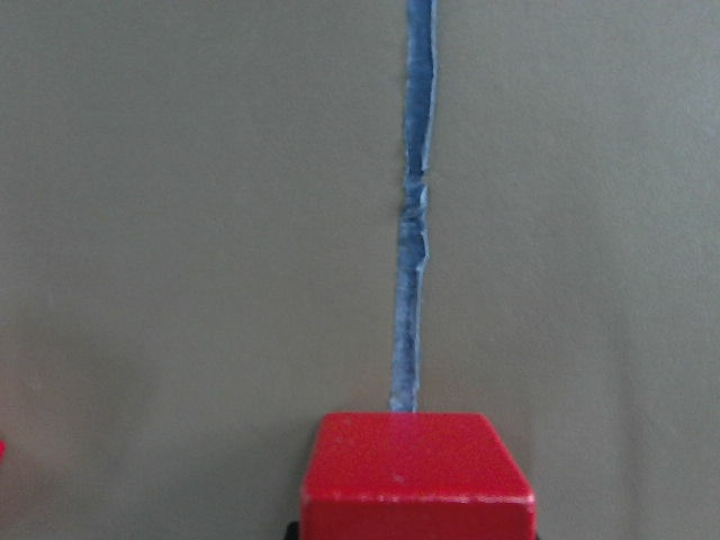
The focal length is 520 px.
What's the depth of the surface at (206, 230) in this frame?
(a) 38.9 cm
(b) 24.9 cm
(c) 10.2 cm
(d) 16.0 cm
(d) 16.0 cm
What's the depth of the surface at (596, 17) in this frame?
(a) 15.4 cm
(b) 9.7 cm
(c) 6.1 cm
(a) 15.4 cm
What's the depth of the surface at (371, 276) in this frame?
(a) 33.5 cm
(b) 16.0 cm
(b) 16.0 cm
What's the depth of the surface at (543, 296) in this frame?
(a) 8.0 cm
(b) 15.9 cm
(b) 15.9 cm
